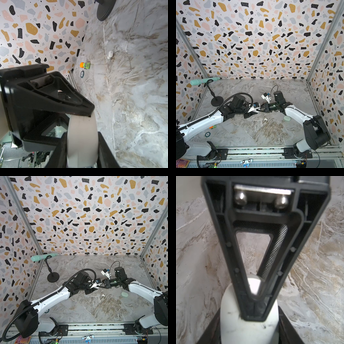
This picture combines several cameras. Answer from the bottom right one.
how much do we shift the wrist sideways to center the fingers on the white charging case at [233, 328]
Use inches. left by 0.4
